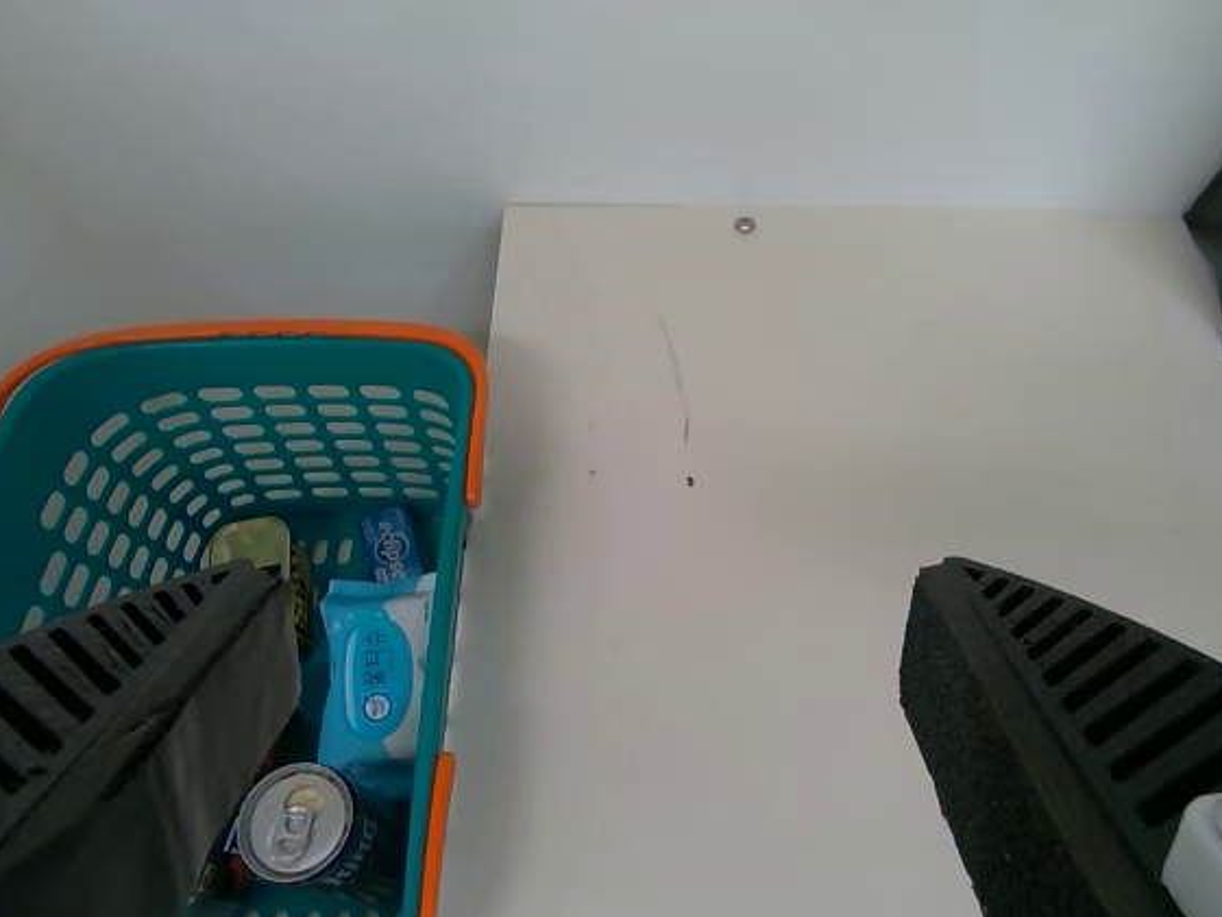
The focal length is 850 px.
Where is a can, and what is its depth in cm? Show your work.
Location: (295, 822)
Opposite edges: (313, 883), (334, 772)
Size in pixels = √((334 - 313)² + (883 - 772)²) = 113 px
Actual size ≈ 5.0 cm
Depth = focal length · actual size / size in pixels = 850 · 5.0 / 113 = 37.6 cm
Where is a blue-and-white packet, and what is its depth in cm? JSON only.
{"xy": [377, 671], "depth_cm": 53.2}
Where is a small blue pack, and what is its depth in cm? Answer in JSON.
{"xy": [390, 543], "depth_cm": 60.8}
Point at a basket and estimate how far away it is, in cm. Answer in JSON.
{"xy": [445, 632], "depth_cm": 39.6}
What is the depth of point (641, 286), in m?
0.568
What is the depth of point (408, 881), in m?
0.346
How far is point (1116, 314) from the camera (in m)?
0.561
